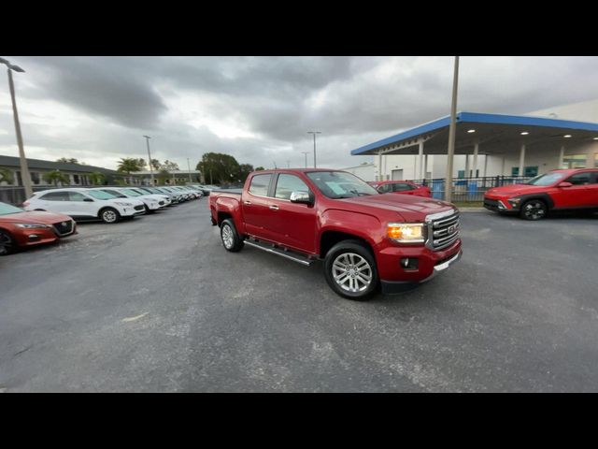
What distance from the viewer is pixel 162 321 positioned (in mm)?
2980

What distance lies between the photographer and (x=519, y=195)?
8.20 m

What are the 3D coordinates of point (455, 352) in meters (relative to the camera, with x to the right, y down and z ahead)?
(1.51, 1.23, 2.33)

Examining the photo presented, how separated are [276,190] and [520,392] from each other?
395 centimetres

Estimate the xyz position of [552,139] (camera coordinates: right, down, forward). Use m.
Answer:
(23.24, -7.75, 22.17)

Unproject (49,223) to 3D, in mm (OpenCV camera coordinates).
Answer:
(-6787, -38, 6598)

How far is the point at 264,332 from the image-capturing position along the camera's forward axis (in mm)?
2707

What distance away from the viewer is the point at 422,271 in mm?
2936

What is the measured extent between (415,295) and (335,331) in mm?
1487

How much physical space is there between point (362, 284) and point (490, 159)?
4126cm

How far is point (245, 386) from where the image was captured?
1965mm

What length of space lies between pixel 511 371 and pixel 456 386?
0.57 meters

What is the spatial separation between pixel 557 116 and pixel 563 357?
40349 millimetres

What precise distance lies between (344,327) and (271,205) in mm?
2495

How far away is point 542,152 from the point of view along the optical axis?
91.9 ft

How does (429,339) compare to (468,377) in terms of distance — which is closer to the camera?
(468,377)

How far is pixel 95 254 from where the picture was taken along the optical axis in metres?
5.95

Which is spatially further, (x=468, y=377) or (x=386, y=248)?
(x=386, y=248)

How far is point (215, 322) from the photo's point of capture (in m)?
2.92

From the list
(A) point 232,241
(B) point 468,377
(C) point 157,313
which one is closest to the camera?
(B) point 468,377

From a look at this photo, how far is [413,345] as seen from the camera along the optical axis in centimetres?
245

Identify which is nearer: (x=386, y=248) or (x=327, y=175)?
(x=386, y=248)

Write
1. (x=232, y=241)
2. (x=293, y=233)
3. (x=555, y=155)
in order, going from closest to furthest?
(x=293, y=233) < (x=232, y=241) < (x=555, y=155)
